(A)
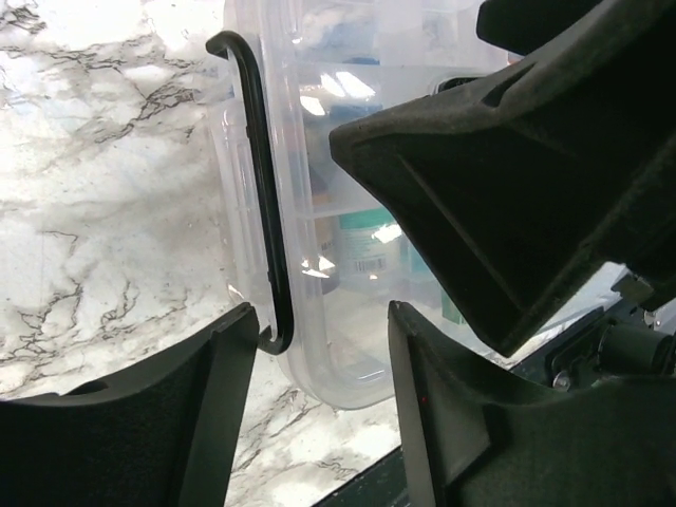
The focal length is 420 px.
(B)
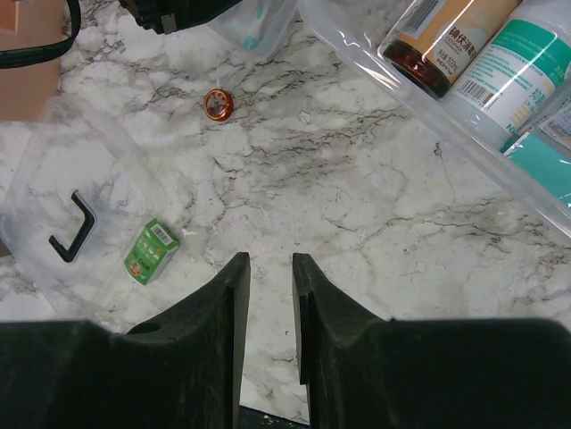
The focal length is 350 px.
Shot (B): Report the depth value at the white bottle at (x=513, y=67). ~0.176 m
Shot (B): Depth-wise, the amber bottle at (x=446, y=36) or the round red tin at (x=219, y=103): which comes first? the amber bottle
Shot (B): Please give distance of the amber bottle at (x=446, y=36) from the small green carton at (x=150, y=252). ~0.291 m
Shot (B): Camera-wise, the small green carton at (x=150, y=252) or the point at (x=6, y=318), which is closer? the small green carton at (x=150, y=252)
